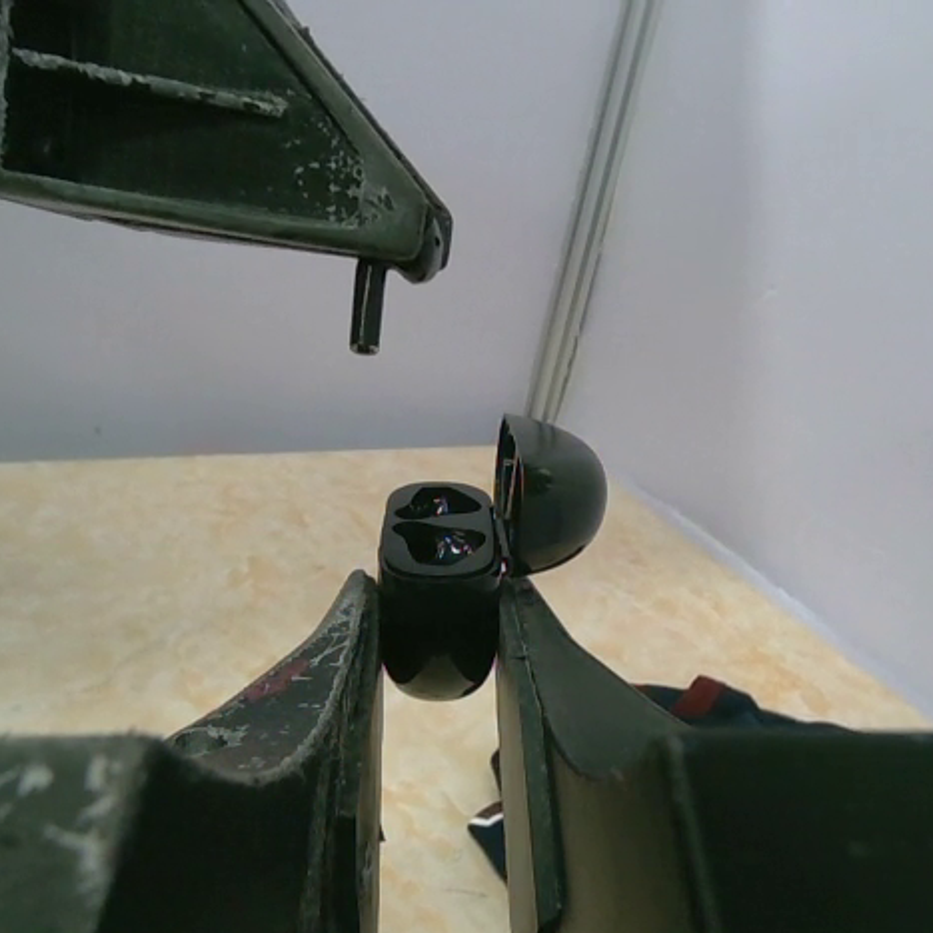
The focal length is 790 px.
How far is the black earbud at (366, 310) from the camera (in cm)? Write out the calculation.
Physical span ~ 1.8 cm
Edge pixels: (362, 355), (372, 263)
Span in the image = sqrt((372 - 362)**2 + (355 - 263)**2) = 93 px
Distance from the camera = focal length * physical span / span in the image = 790 * 1.8 / 93 = 15.3 cm
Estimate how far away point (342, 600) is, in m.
0.131
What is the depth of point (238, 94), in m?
0.145
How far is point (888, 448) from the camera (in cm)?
63.8
